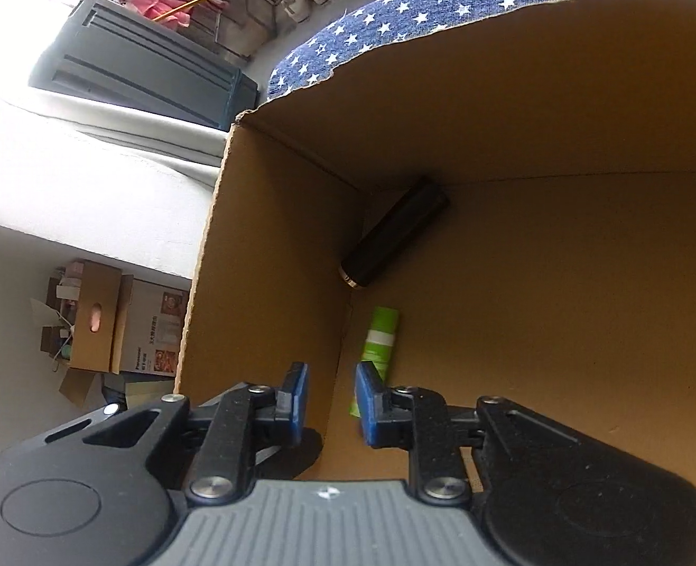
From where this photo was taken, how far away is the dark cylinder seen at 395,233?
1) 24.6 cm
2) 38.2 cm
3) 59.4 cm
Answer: 1) 24.6 cm
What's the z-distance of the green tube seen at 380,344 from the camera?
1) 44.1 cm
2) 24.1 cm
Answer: 2) 24.1 cm
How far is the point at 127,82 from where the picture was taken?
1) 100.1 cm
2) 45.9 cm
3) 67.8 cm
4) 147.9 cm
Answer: 1) 100.1 cm
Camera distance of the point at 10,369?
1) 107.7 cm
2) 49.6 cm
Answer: 1) 107.7 cm
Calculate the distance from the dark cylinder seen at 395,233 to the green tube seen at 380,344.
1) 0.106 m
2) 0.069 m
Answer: 2) 0.069 m
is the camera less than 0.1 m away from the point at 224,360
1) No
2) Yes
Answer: 1) No
